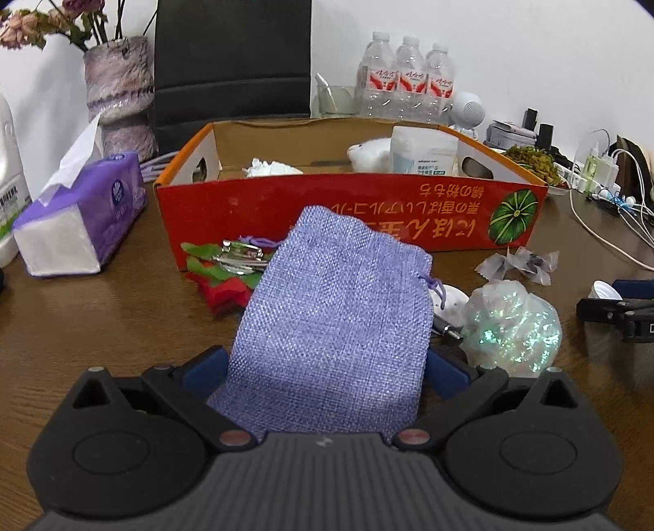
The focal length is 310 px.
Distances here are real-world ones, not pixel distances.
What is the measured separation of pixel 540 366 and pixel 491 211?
0.508ft

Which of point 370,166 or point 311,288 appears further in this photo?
point 370,166

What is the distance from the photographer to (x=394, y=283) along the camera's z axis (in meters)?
0.162

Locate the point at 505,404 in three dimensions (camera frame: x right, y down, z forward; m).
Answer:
(0.057, 0.041, 0.078)

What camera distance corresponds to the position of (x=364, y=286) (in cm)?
15.8

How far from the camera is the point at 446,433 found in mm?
60

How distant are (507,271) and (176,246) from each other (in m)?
0.267

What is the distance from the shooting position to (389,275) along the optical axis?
165 millimetres

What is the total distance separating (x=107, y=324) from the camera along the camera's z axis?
17.1 centimetres

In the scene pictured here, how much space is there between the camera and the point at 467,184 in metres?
0.208

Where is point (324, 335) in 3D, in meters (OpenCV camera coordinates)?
(-0.001, 0.028, 0.136)

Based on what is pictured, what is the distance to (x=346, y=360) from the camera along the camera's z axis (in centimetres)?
13.0

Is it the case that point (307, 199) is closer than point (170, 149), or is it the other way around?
point (307, 199)

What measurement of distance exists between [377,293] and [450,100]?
559 mm

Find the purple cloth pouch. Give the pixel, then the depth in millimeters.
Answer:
[339, 322], 141 millimeters

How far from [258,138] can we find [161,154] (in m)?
0.190

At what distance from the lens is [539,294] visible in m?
0.212

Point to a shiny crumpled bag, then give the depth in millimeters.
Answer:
(510,326), 122 millimeters

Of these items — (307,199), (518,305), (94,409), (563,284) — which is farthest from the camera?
(563,284)
